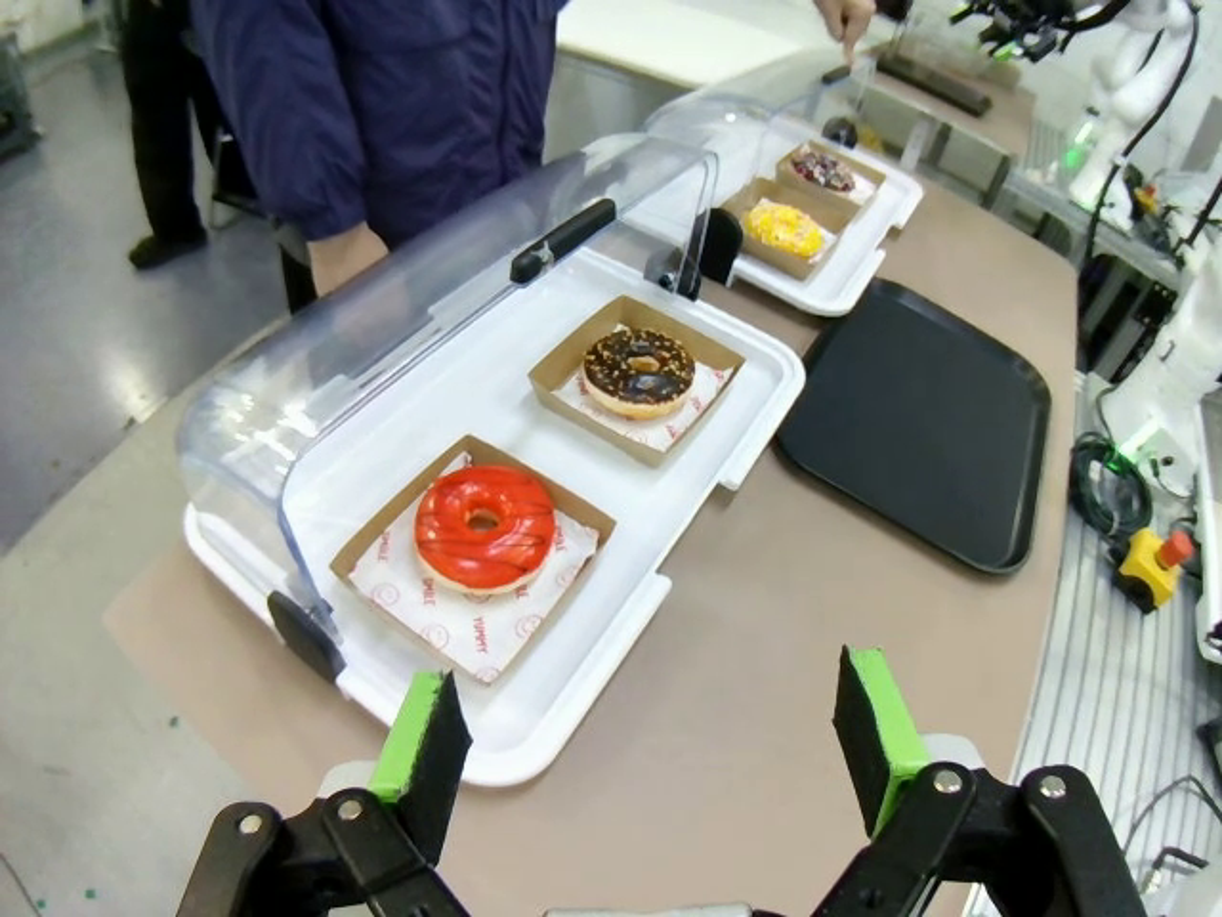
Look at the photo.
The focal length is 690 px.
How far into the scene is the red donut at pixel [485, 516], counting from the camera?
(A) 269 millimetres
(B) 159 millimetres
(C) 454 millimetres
C
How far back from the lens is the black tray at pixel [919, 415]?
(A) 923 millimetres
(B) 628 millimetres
B
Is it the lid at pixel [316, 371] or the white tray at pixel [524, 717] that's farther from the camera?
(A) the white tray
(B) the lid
A
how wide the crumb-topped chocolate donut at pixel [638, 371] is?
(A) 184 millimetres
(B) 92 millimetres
B
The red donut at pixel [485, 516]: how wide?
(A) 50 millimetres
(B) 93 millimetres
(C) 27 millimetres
B
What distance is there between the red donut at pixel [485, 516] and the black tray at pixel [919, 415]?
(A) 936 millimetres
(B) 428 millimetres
B
